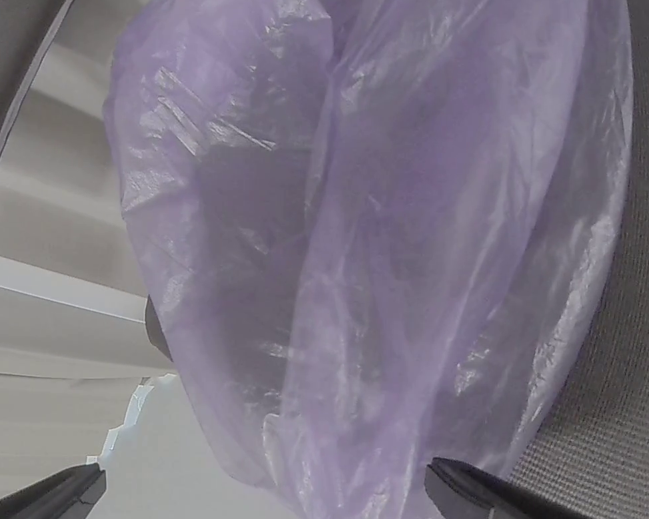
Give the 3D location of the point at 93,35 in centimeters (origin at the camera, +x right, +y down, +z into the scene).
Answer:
(-25.4, -27.4, 31.1)

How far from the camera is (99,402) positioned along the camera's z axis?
3.034 ft

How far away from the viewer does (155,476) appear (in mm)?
889

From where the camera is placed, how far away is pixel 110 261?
52.5cm

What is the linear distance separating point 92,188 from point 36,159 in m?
0.092

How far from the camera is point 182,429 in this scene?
34.33 inches

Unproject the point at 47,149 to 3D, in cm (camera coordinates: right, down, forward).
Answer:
(-36.9, -16.5, 37.2)

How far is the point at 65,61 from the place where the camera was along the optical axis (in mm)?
315

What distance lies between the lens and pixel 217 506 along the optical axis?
27.83 inches

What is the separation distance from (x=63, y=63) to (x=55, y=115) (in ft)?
0.266

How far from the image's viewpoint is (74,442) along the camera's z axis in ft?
3.221

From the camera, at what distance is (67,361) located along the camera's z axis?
2.007ft

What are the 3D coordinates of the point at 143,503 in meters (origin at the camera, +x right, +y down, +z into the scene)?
(-0.591, 0.834, 0.890)

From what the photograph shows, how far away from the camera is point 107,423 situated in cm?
102.0

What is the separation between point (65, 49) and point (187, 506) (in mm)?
1061

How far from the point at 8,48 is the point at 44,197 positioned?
0.296 m
